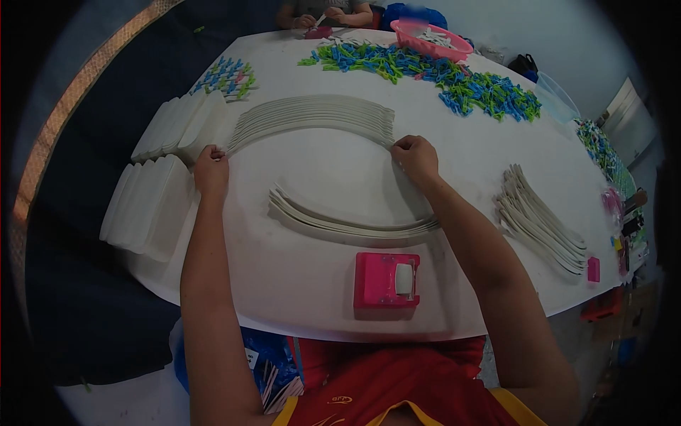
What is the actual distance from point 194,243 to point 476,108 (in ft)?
2.79

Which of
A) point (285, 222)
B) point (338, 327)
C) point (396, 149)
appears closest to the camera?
point (338, 327)

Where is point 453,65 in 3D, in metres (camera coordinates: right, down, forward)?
(0.400, -0.524, 0.550)

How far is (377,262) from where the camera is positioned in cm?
35.7

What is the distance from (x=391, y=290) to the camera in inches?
13.31

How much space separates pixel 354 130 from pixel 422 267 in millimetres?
340

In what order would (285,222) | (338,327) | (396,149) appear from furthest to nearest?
(396,149) → (285,222) → (338,327)

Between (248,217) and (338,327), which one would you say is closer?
(338,327)

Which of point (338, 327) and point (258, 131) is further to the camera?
point (258, 131)

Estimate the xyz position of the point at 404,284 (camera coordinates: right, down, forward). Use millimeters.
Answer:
(110, 118, 345)

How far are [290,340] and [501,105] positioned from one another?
3.354 ft

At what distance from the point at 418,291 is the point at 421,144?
11.17 inches

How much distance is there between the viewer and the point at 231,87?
1.834 ft

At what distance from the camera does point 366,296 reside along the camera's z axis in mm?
336

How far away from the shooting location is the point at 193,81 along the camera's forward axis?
610 mm

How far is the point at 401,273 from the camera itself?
35.0 cm

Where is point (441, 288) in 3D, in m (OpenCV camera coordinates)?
(0.196, 0.140, 0.366)

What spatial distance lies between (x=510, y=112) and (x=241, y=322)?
103.8cm

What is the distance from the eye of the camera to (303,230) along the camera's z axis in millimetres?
408

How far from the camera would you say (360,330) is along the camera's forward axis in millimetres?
349

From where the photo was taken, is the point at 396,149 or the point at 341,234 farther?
the point at 396,149

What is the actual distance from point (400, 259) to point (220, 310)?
0.30 metres

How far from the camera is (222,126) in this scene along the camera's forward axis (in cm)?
51.5
